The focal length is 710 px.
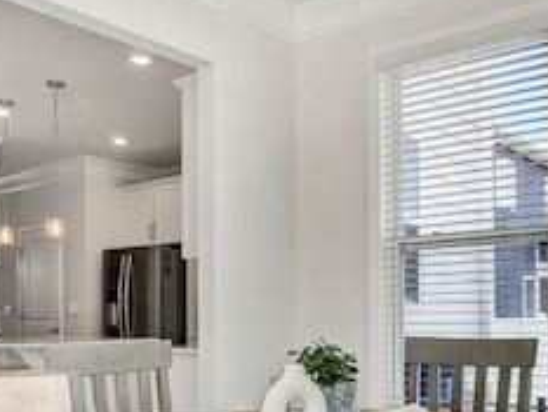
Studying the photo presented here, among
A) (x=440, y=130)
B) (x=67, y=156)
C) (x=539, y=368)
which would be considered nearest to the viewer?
(x=539, y=368)

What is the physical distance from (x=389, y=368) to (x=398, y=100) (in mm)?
1383

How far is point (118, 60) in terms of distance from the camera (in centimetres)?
472

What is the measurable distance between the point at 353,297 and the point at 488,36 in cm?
142

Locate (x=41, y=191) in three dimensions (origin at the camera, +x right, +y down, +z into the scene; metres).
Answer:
(-2.44, -0.09, 7.91)

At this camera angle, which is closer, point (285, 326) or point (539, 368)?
point (539, 368)

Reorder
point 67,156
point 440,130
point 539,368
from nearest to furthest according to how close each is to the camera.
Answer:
1. point 539,368
2. point 440,130
3. point 67,156

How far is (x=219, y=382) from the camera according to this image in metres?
3.48

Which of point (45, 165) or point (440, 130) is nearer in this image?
point (440, 130)

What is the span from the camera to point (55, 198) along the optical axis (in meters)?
7.66

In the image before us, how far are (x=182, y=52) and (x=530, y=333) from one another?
2094mm

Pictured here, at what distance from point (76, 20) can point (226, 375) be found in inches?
68.2

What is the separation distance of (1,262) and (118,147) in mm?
2430

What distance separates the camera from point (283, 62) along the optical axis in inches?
160

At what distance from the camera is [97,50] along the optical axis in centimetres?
457

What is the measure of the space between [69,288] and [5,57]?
3.12m

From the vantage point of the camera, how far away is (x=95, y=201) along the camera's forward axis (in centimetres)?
730

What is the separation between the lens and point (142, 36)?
11.1 ft

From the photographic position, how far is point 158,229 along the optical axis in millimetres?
6980

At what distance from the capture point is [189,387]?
12.4ft

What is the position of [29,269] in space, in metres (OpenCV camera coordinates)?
(-2.60, 0.73, 7.87)

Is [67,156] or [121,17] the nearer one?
[121,17]

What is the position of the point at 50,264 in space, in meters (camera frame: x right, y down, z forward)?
(-2.28, 0.66, 7.56)
